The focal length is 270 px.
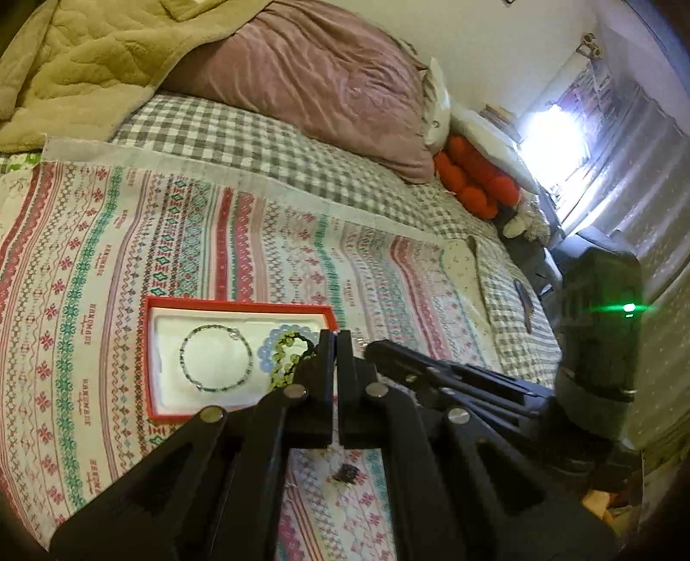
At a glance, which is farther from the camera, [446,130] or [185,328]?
[446,130]

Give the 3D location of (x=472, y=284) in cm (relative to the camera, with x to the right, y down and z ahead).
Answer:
(32.7, 2.6, 56.9)

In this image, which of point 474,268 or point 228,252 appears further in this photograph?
point 474,268

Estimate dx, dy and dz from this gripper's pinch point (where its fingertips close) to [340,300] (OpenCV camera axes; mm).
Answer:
(9, 2, 221)

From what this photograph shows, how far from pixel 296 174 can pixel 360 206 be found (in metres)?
0.134

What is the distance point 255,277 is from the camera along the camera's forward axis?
0.304m

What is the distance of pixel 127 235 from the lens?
8.91 inches

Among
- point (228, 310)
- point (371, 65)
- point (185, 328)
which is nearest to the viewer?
point (185, 328)

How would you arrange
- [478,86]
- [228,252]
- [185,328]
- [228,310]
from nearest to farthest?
[185,328]
[228,310]
[228,252]
[478,86]

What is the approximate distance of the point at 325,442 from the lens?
2.74 inches

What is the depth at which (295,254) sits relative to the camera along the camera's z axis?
1.189 feet

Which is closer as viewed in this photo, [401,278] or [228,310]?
[228,310]

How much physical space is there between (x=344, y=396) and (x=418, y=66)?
3.359 feet

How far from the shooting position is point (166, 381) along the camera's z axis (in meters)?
0.154

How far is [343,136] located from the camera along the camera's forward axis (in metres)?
0.583

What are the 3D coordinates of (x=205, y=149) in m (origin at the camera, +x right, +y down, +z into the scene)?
(-0.182, -0.176, 0.318)

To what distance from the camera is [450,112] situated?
769mm

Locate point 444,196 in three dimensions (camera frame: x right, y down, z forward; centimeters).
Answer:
(36.0, -25.1, 79.0)

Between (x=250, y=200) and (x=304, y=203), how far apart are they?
0.084 metres

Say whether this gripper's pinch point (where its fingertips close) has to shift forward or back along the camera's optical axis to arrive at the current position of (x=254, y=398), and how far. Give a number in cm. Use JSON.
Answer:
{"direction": "forward", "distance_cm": 5.6}

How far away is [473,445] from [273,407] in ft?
0.199

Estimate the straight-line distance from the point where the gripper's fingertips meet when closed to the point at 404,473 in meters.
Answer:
0.084

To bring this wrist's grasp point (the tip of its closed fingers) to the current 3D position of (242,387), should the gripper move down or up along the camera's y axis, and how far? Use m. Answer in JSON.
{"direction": "down", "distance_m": 0.055}

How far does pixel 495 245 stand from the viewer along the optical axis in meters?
0.745

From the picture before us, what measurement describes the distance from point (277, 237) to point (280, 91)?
0.372 metres

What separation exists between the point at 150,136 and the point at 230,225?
0.188m

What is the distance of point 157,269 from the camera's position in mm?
231
